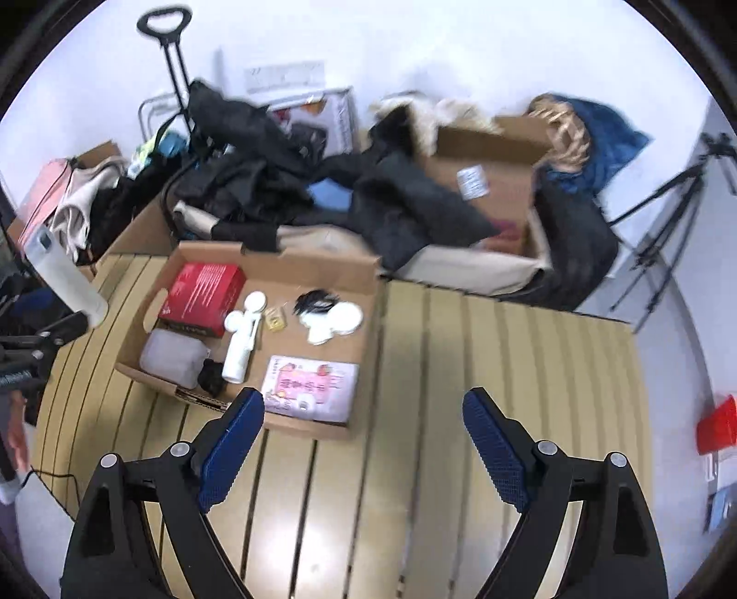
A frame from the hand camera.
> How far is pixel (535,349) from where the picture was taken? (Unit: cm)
35.7
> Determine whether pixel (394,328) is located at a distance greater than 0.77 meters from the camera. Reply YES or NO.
NO
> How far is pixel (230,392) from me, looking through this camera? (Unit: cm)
30.9
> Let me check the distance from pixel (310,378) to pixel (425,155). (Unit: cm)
42.2
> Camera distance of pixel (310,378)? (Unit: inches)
12.2
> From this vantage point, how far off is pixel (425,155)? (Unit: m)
0.451
